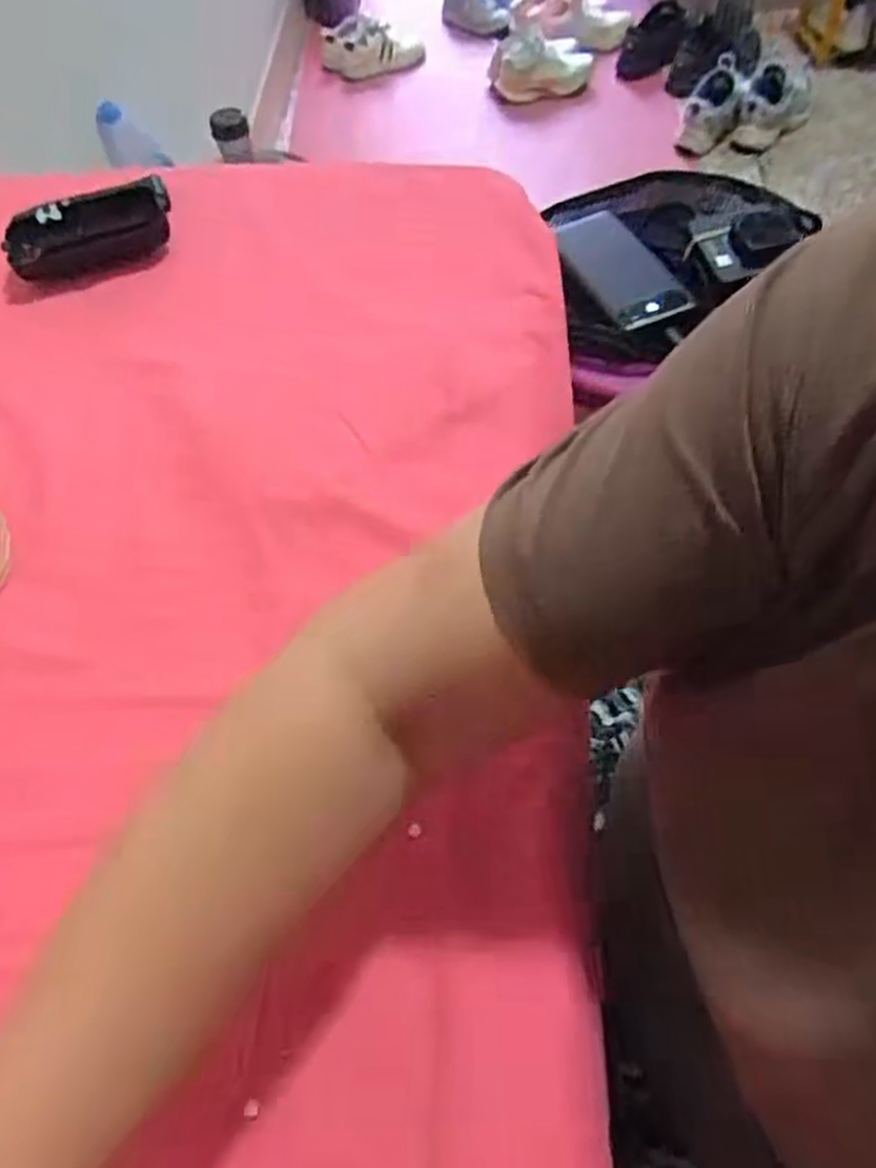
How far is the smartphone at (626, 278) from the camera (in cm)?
67.0
